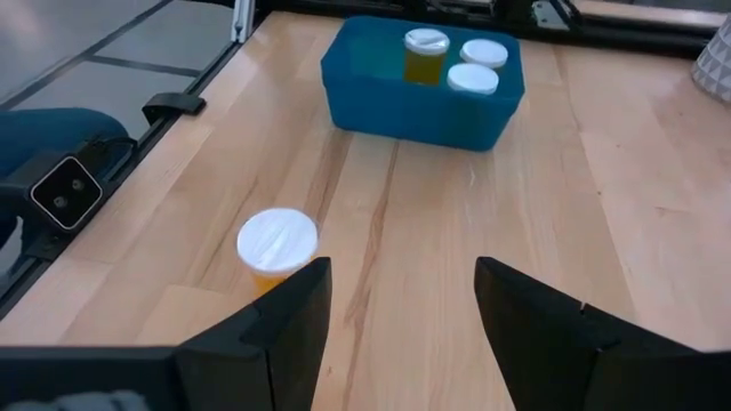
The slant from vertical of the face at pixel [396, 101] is 5 degrees.
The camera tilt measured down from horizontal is 49 degrees.
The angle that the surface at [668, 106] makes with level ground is 0 degrees.
